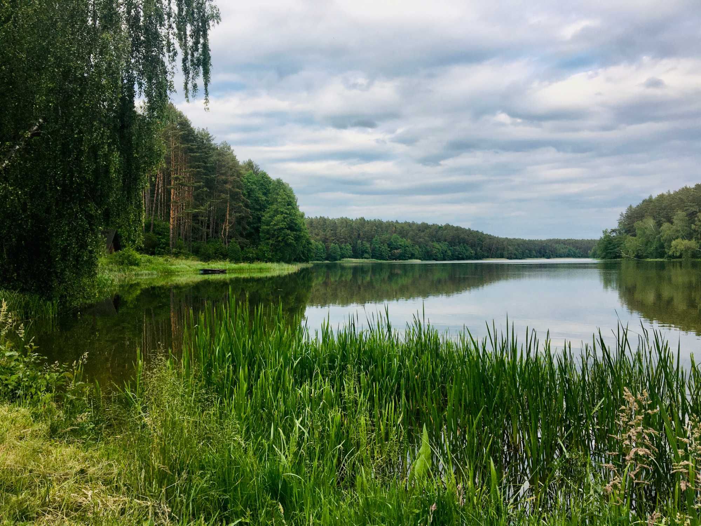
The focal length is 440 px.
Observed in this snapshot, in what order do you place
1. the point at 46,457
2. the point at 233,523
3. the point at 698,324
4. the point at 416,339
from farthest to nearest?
the point at 698,324
the point at 416,339
the point at 46,457
the point at 233,523

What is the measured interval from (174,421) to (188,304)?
1640 cm

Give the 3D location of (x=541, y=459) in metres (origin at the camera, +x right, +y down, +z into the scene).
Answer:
(2.00, 2.06, 4.61)

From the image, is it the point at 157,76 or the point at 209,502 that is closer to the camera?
the point at 209,502

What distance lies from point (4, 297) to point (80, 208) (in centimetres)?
317

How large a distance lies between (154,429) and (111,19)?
39.4 ft

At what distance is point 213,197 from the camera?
191ft

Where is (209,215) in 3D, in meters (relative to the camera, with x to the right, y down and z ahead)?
(-19.11, -6.46, 59.34)

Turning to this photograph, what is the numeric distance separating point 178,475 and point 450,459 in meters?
2.27

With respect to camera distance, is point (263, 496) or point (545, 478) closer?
point (263, 496)

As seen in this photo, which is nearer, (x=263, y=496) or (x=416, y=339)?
(x=263, y=496)

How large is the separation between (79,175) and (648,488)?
516 inches

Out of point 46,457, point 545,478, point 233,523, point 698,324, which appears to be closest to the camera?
point 233,523

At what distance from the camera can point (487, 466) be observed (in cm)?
450

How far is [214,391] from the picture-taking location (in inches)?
235

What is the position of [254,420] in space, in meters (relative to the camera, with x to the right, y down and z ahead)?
(-1.01, 1.67, 4.65)

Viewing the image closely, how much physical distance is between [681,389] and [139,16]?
15.2 meters

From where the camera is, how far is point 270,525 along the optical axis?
10.4 ft

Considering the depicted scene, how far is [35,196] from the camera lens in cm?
1145

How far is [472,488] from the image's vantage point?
123 inches

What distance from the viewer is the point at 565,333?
14.5 m

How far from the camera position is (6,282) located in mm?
12922

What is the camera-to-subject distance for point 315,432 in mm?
4004
